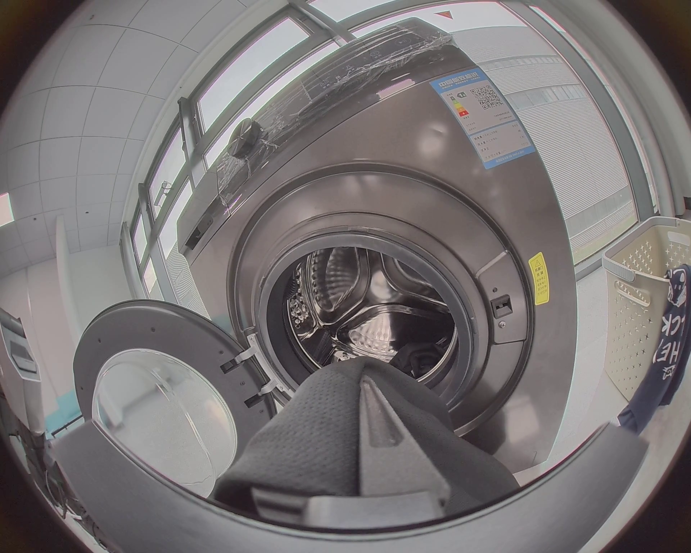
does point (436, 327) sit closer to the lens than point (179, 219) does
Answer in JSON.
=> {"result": false}
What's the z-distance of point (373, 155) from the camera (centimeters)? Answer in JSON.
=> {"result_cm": 17.0}
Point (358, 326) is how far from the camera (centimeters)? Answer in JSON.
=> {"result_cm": 57.4}
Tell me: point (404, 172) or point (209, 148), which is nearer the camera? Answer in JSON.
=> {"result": "point (404, 172)"}
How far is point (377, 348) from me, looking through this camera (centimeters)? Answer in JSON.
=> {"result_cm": 57.1}
